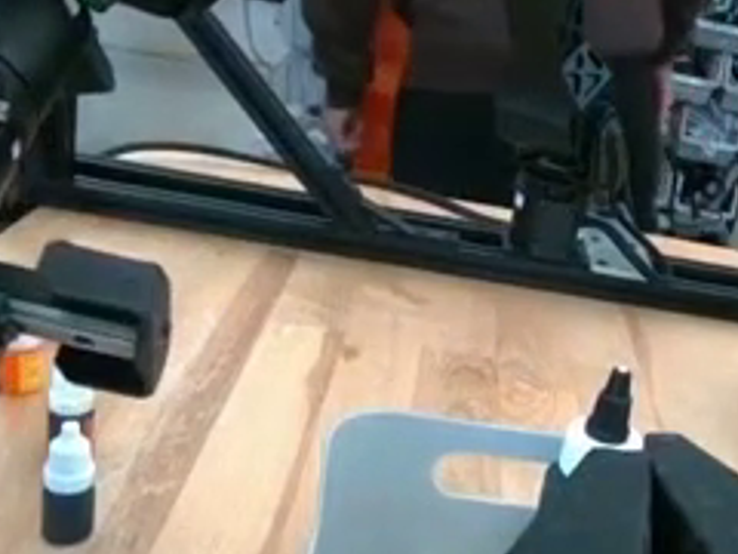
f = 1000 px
What is the direct line distance between the spot at pixel [213, 32] and the spot at pixel [305, 392]?
[A] 2.6 centimetres [B] 12.4 centimetres [C] 27.3 centimetres [D] 5.6 centimetres
C
Give me the range from the camera to the spot at pixel [213, 32].
[A] 68.3 centimetres [B] 116.9 centimetres
A
Which would the camera see as farther away: the spot at pixel [441, 13] or the spot at pixel [345, 518]?
[A] the spot at pixel [345, 518] [B] the spot at pixel [441, 13]
B
Measure how far the spot at pixel [345, 518] and the spot at pixel [213, 26] are from each other.
[A] 21.2 centimetres [B] 41.6 centimetres
B
From where the camera stands, is the spot at pixel [253, 333] or the spot at pixel [213, 207] closer?
[A] the spot at pixel [213, 207] [B] the spot at pixel [253, 333]
B
quick check: the spot at pixel [213, 26] or the spot at pixel [305, 392] closer to cam?
[A] the spot at pixel [213, 26] [B] the spot at pixel [305, 392]
B
